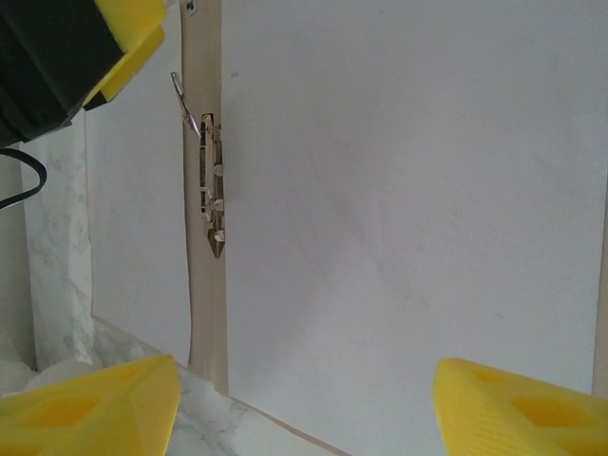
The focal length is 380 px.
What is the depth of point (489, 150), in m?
0.16
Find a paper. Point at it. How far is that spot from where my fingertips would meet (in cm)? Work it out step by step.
Where the fingertips would meet: pixel (306, 375), depth ≈ 9.3 cm
Paper: pixel (416, 144), depth ≈ 17.7 cm
Ahead = object depth - fingertip depth = 17.7 - 9.3 = 8.4 cm
Right of the fingertips ≈ 5.3 cm
Down from the fingertips ≈ -7.7 cm
Total distance = √(ahead² + right² + down²) = √(8.4² + 5.3² + (-7.7)²) = 12.6 cm
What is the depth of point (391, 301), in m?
0.19
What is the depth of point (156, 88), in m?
0.33
